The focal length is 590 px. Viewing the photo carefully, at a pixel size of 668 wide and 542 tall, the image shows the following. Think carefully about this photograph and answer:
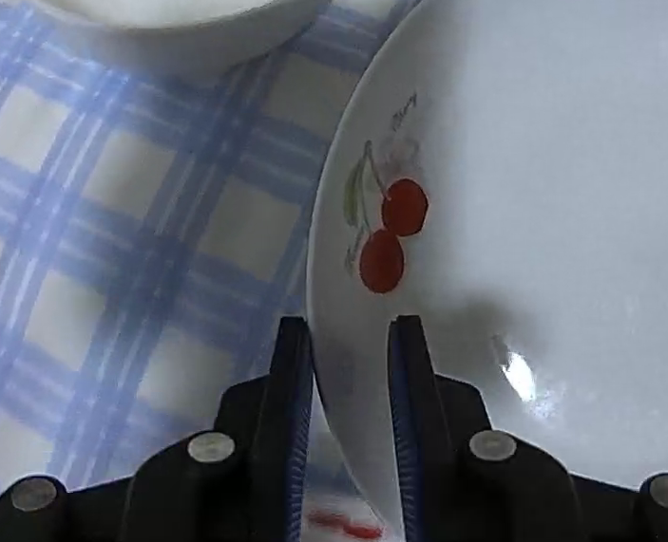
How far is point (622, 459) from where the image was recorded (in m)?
0.147

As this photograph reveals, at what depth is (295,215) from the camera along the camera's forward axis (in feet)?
0.695

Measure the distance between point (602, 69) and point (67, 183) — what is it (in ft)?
0.616

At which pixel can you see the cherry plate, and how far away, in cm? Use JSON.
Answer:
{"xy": [610, 222], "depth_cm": 15.3}

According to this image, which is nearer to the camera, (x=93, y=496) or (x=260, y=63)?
(x=93, y=496)

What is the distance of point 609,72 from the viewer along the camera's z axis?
149mm

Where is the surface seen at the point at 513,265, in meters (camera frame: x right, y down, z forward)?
(0.048, -0.001, 0.151)

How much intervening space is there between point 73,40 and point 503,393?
16.4 cm

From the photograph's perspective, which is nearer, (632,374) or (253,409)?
(253,409)

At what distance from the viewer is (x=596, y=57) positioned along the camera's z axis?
0.148 metres

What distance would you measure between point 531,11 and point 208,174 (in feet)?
0.413

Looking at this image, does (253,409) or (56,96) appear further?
(56,96)

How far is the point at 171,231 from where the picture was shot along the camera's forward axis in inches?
8.10

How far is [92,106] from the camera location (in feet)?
0.679

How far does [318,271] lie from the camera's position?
122mm

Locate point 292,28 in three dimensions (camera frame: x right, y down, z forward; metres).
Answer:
(-0.014, -0.079, 0.180)

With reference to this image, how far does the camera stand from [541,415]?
147 millimetres

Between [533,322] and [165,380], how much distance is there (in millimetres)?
127
